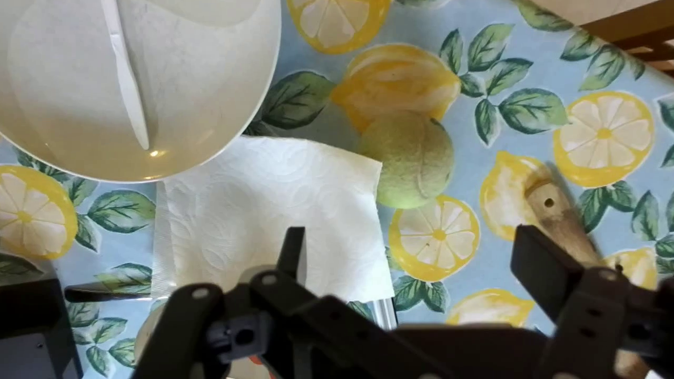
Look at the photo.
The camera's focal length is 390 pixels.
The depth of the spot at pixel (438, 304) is 334 mm.
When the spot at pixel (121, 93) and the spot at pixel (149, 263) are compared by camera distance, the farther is the spot at pixel (149, 263).
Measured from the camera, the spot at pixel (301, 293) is 107 mm away.
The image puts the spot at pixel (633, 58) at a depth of 281 mm.
